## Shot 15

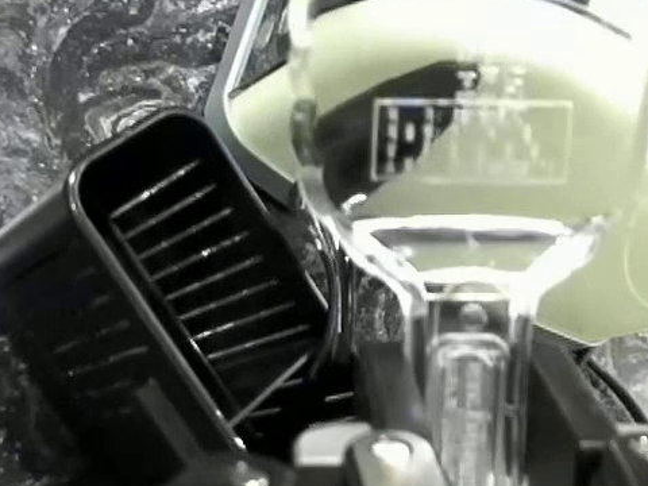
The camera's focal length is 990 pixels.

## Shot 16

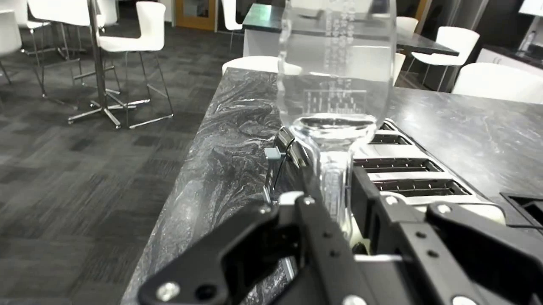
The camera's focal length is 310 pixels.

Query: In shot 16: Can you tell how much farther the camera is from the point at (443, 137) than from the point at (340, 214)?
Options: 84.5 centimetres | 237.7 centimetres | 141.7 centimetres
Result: 84.5 centimetres
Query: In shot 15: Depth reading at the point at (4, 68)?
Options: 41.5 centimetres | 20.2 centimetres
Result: 41.5 centimetres
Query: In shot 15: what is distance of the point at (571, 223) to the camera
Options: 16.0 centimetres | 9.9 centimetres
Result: 16.0 centimetres
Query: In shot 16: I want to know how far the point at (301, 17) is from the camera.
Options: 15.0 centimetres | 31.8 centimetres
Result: 15.0 centimetres
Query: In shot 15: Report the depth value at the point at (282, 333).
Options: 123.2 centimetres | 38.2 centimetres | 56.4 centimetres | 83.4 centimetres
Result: 38.2 centimetres
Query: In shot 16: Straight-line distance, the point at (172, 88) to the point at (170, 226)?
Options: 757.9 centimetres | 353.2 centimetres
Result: 353.2 centimetres
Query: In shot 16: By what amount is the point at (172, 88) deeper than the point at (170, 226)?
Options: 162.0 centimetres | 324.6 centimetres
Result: 324.6 centimetres
